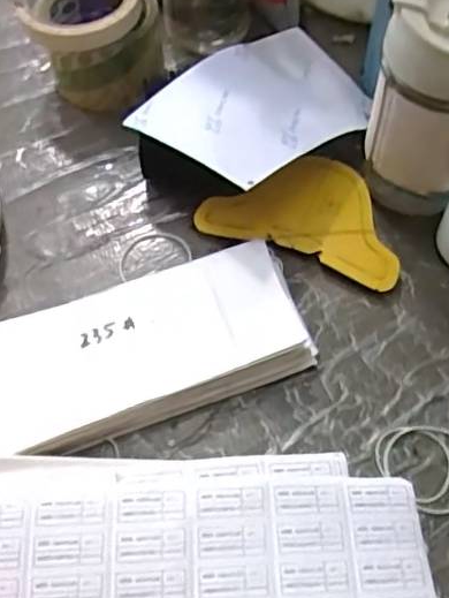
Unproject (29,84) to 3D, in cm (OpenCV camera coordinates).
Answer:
(-16.1, -17.7, 57.5)

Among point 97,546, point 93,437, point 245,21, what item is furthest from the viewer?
point 245,21

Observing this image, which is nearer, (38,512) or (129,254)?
(38,512)

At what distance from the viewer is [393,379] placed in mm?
439

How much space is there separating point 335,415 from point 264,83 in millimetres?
248

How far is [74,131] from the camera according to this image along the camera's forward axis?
55.6 cm

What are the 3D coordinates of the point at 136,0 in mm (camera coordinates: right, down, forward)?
(-66, -224, 518)

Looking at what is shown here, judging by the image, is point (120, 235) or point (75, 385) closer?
point (75, 385)

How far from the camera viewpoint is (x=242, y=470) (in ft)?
1.287

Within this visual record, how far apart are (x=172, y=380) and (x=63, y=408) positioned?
6.5 cm

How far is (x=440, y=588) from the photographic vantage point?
375 millimetres

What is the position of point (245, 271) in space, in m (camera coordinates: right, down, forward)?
(0.014, -0.018, 0.451)

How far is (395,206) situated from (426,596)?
0.872ft

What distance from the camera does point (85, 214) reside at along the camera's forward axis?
0.512 m

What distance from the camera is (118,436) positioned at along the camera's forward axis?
1.393 ft

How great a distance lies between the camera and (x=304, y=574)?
1.198 feet

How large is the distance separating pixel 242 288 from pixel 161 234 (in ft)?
0.287

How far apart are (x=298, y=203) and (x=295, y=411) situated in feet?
0.506

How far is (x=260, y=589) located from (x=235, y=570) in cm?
1.6

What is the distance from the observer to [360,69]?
577mm

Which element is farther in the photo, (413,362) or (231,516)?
(413,362)

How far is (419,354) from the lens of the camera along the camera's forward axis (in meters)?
0.447

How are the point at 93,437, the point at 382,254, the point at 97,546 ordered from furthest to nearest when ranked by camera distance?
1. the point at 382,254
2. the point at 93,437
3. the point at 97,546
